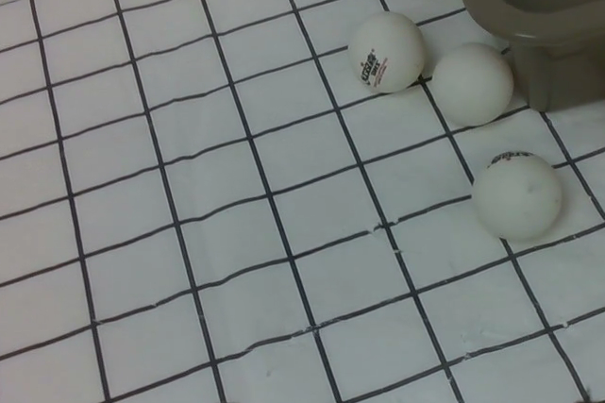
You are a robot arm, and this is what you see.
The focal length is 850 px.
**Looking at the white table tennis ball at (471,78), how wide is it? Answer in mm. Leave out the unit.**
40

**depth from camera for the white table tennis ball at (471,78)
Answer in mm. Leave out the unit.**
408

